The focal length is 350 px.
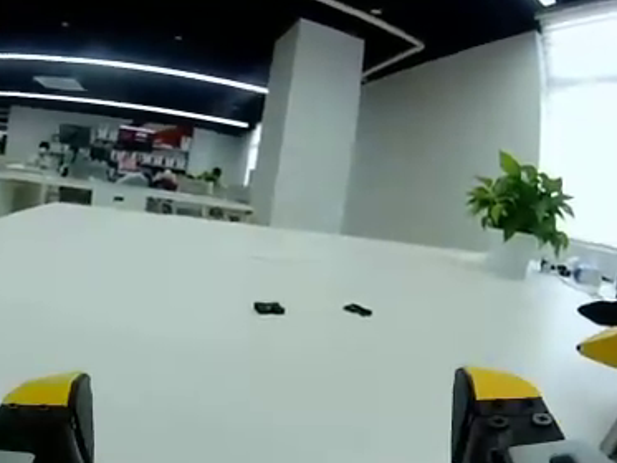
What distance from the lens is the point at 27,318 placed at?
0.18 metres

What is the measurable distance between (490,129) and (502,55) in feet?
2.23

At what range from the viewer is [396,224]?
11.202ft

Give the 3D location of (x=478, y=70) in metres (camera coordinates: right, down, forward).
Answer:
(1.558, -1.381, 2.611)

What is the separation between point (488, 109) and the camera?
2535mm

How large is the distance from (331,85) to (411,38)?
946 mm

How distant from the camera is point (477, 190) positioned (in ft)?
3.72

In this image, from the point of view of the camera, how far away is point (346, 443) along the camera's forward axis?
15.5 cm

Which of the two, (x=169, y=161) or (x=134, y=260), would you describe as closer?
(x=134, y=260)

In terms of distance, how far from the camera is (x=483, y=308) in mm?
486

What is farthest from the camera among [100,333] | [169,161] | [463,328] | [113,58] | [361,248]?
[169,161]

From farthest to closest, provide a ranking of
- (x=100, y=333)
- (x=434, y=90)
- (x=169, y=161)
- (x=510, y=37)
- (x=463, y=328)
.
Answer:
1. (x=169, y=161)
2. (x=434, y=90)
3. (x=510, y=37)
4. (x=463, y=328)
5. (x=100, y=333)

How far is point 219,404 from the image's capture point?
0.558ft

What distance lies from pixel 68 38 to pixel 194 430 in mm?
5025

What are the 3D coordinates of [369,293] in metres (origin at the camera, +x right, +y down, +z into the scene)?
(0.088, 0.087, 0.487)

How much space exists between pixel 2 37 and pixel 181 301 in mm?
5444

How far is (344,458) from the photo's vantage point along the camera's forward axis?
14.3cm

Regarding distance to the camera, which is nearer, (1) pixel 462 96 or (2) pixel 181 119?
(1) pixel 462 96

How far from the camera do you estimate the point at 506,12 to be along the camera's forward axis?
2.14 m

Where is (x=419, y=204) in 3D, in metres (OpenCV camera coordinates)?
(1.047, -0.245, 3.182)

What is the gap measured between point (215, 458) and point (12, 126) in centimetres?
625.4

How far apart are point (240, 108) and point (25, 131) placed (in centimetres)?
357.2

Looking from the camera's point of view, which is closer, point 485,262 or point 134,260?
point 134,260
